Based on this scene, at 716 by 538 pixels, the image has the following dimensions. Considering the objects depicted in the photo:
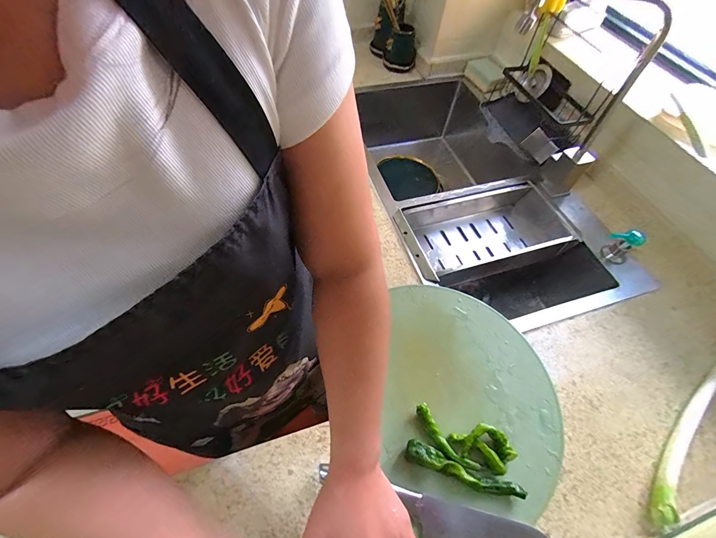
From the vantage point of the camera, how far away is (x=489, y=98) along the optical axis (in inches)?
34.37

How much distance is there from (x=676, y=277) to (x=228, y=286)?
78.6 cm

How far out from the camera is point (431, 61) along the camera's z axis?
91.3 cm

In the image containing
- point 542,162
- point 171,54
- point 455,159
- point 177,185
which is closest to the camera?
point 171,54

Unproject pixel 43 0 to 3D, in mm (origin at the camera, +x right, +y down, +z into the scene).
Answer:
(-118, -100, 118)

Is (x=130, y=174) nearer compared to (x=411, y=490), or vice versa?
(x=130, y=174)

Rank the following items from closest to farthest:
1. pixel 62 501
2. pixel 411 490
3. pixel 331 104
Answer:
pixel 331 104 → pixel 62 501 → pixel 411 490

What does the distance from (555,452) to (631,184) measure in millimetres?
564

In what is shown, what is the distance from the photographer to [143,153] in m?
0.147

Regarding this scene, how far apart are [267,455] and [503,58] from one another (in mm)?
1006

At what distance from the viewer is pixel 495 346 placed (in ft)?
1.727

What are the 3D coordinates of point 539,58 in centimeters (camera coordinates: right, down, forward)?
(42.3, -49.1, 77.3)

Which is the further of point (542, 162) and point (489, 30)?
point (489, 30)

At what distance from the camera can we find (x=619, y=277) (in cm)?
61.0

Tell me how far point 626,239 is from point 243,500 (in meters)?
0.734

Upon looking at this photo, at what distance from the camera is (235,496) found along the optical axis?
394 mm

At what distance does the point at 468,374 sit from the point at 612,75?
0.869 metres

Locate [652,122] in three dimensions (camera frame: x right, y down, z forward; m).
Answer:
(0.557, -0.277, 0.636)

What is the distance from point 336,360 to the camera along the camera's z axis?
1.047 feet

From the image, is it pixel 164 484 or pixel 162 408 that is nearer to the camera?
pixel 164 484

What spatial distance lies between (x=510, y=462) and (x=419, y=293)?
265 millimetres

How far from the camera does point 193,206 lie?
6.80 inches

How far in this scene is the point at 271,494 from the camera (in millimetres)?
402
